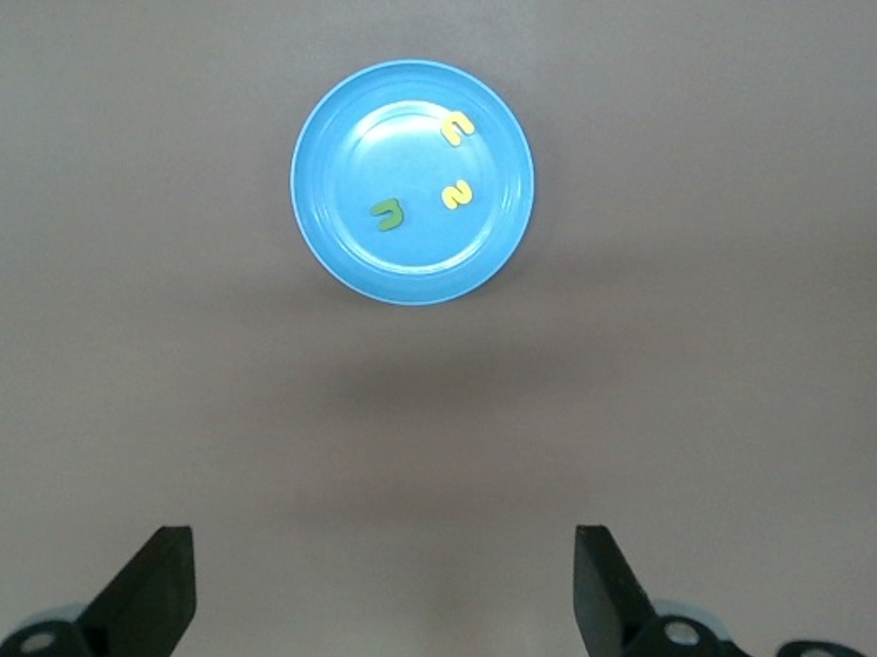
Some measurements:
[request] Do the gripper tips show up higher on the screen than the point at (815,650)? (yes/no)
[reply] yes
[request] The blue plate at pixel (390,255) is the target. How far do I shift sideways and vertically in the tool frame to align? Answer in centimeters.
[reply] left: 2.1, up: 6.2
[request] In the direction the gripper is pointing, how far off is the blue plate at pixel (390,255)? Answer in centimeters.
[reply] 39.5
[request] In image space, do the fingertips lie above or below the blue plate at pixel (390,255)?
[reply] below
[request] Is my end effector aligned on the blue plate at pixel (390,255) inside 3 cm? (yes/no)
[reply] no
